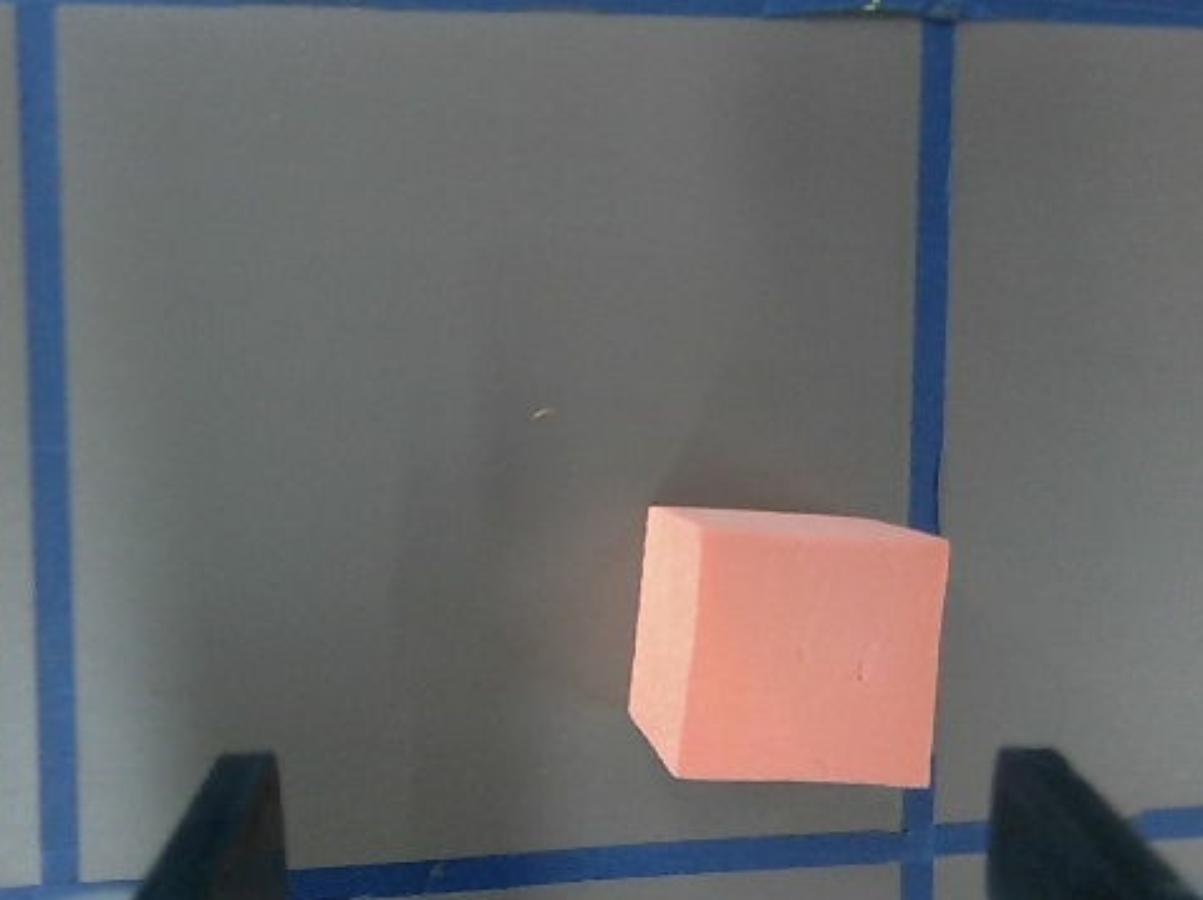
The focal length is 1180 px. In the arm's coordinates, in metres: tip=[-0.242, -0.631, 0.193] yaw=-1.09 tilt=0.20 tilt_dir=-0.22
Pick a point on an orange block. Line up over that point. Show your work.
Orange block: at (788, 641)
Going straight down, the gripper lands at: (525, 605)
Error right in the picture ≈ 0.055 m
Error up in the picture ≈ -0.002 m
Picture right, in the arm's axes = (cos(yaw), sin(yaw)) = (cos(-1.09), sin(-1.09)) = (0.462, -0.887)
Picture up, in the arm's axes = (-sin(yaw), cos(yaw)) = (0.887, 0.462)
Move = error right * picture right + error up * picture up = 0.055 * (0.462, -0.887) + (-0.002) * (0.887, 0.462) = (0.024, -0.050) m
Goal = tip + move = (-0.242, -0.631) + (0.024, -0.050) = (-0.218, -0.681) m
Distance to move = sqrt(0.024^2 + (-0.050)^2) = 0.055 m
Lined up before moving (within 0.02 m)? 0.055 >= 0.02, so no
